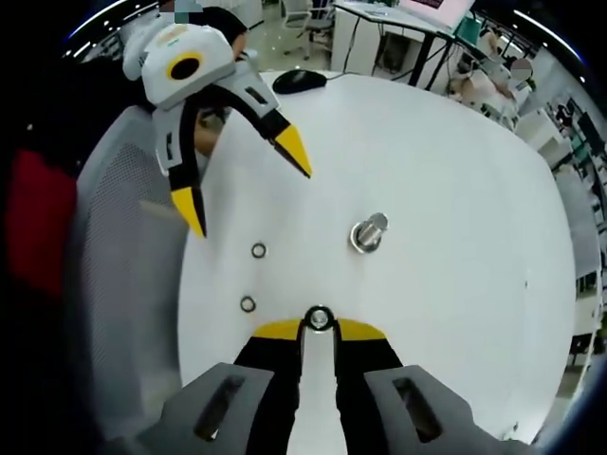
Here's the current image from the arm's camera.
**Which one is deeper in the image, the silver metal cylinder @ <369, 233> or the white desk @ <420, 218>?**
Looks like the white desk.

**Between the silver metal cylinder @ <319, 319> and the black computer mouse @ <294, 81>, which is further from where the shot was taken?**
The black computer mouse is the more distant one.

